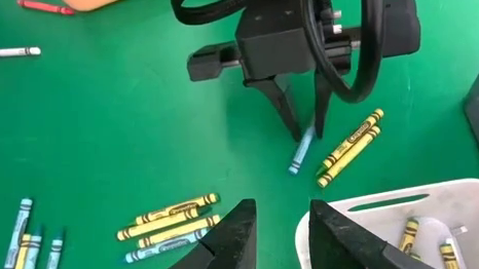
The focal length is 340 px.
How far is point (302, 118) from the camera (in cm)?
33.1
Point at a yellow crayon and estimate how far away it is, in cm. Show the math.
Location: (346, 158)
Edges: (319, 185), (377, 127)
Size in pixels = sqrt((377 - 319)^2 + (185 - 127)^2) = 82 px
True size: about 7.8 cm
Depth = focal length * true size / size in pixels = 340 * 7.8 / 82 = 32.3 cm
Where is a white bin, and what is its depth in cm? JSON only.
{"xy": [463, 209], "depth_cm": 23.9}
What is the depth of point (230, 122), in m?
0.34
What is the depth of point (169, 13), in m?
0.41
